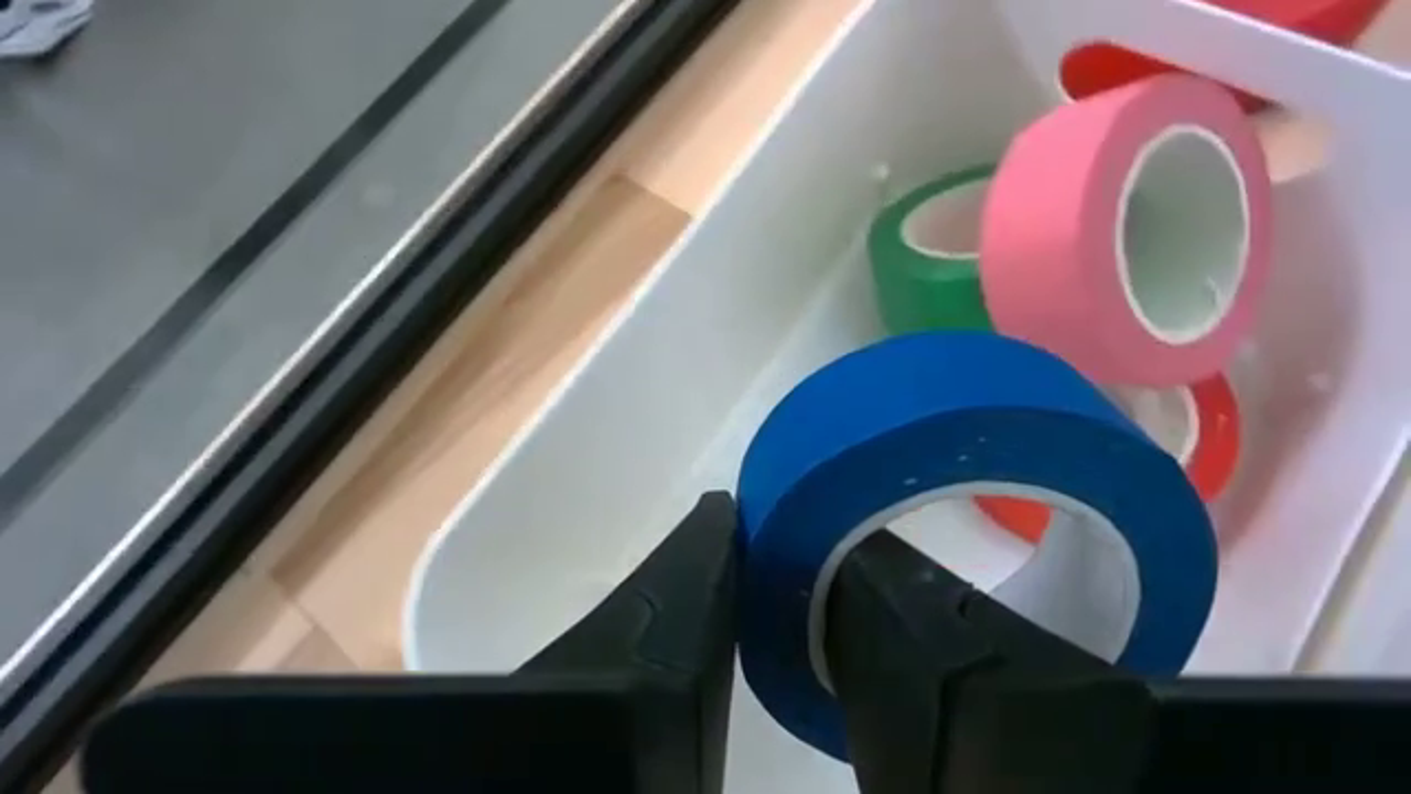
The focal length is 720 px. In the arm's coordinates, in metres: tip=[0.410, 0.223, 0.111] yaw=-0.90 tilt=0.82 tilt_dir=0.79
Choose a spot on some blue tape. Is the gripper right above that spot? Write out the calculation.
Blue tape: at (968, 519)
Spot straight below the gripper: (777, 528)
Offset right in the image ≈ 0.053 m
Offset up in the image ≈ 0.032 m
Image right, in the arm's axes = (cos(yaw), sin(yaw)) = (cos(-0.90), sin(-0.90)) = (0.622, -0.783)
Image up, in the arm's axes = (-sin(yaw), cos(yaw)) = (0.783, 0.622)
Move = offset right · image right + offset up · image up = 0.053 · (0.622, -0.783) + 0.032 · (0.783, 0.622) = (0.058, -0.022) m
Target = tip + move = (0.410, 0.223) + (0.058, -0.022) = (0.468, 0.201) m
Length of the move = √(0.058² + (-0.022)²) = 0.062 m
Lined up (within 0.02 m)? 0.062 ≥ 0.02, so no
